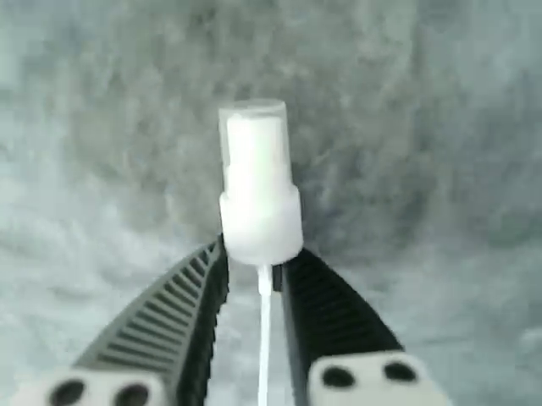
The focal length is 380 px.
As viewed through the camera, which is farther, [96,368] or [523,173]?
[523,173]

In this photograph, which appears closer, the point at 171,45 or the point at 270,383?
the point at 171,45

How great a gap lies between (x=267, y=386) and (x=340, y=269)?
57mm

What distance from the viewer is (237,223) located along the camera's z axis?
0.351 feet

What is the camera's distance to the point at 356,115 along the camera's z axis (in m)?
0.107

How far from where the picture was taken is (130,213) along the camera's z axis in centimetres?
11.9

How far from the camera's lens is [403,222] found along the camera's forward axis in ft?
0.390

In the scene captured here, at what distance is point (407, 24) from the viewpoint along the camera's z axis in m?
0.099

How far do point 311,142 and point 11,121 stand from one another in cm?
8.6

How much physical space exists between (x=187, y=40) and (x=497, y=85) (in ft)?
0.276

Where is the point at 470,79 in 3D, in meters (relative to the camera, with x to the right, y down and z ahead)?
(0.054, -0.035, 0.104)

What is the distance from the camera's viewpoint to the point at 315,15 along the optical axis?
0.323 feet

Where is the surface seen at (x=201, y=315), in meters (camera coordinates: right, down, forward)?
(-0.017, 0.027, 0.097)

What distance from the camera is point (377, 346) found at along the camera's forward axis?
8.5 cm

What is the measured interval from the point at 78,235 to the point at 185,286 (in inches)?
1.77

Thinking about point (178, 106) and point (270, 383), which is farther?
point (270, 383)

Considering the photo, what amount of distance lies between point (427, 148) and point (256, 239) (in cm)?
5.6

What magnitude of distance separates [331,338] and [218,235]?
5.1cm

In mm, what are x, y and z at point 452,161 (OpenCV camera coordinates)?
(53, -13, 112)

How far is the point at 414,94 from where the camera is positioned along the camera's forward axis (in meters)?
0.105

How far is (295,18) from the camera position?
0.324ft
